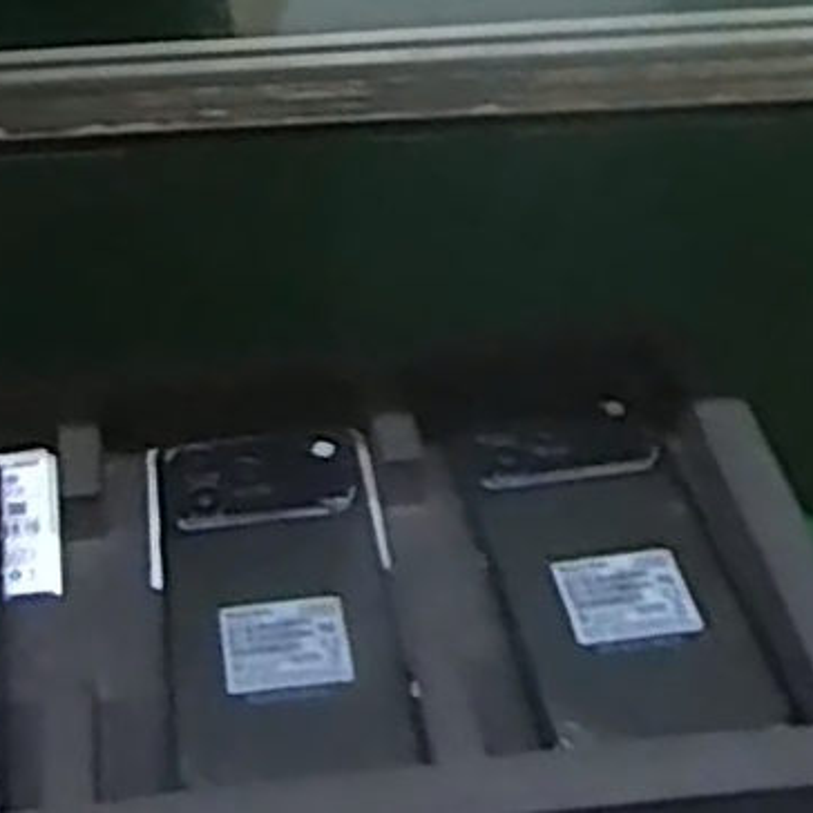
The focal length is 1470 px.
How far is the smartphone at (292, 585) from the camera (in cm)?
49.2
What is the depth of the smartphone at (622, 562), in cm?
49.1
